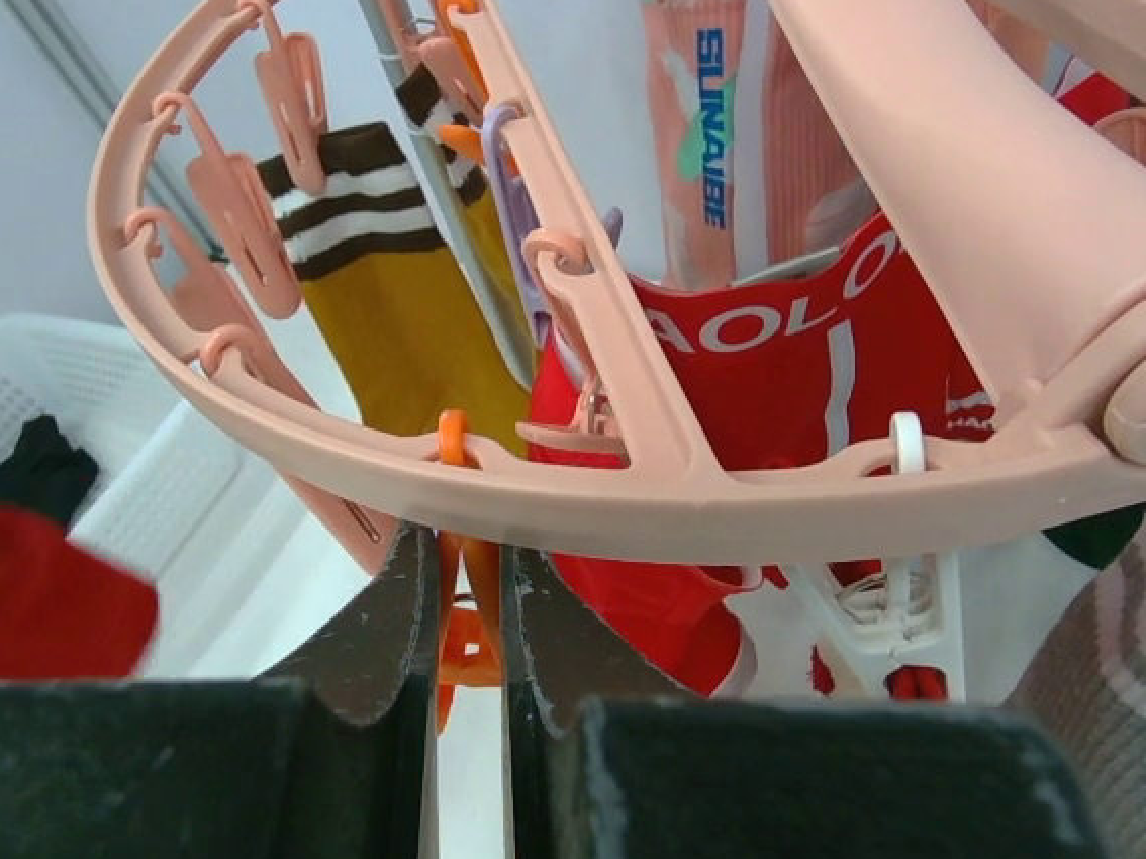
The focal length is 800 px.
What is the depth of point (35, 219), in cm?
79.1
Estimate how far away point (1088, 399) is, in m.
0.109
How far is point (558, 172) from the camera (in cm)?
16.1
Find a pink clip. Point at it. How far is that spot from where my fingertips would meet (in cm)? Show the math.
Where the fingertips would meet: at (479, 531), depth: about 14.9 cm
Pink clip: at (290, 73), depth: about 28.0 cm
Forward = object depth - fingertip depth = 28.0 - 14.9 = 13.1 cm
Right of the fingertips: about -7.1 cm
Down from the fingertips: about -14.4 cm
Distance = sqrt(forward^2 + right^2 + down^2) = sqrt(13.1^2 + (-7.1)^2 + (-14.4)^2) = 20.7 cm
